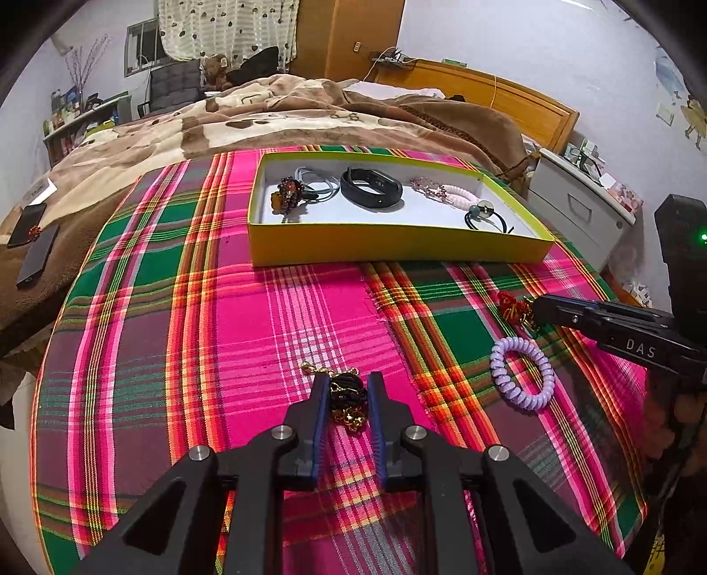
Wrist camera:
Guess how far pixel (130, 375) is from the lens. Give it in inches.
4.3 inches
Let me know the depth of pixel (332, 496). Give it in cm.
9.5 centimetres
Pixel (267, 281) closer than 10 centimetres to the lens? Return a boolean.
False
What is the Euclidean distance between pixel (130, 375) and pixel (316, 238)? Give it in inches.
5.5 inches
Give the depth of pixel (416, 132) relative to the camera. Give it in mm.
778 millimetres
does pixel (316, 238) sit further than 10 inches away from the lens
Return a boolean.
False
